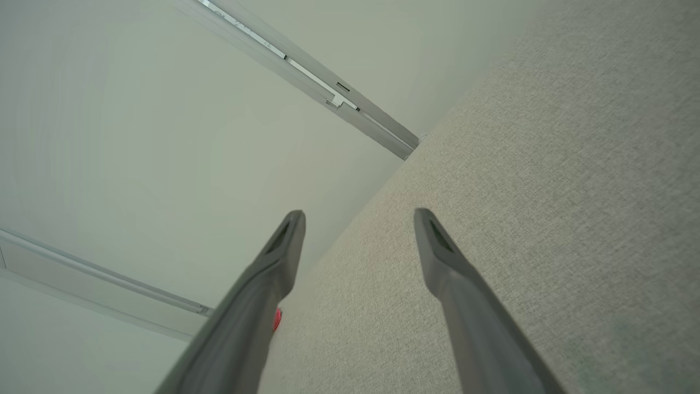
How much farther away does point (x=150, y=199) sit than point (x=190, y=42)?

22.2 cm.

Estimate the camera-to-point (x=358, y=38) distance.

61.1 cm.

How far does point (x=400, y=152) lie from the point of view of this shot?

75.4 cm.

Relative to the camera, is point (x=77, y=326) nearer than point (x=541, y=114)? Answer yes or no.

No.

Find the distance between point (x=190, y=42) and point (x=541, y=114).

70.9 cm.

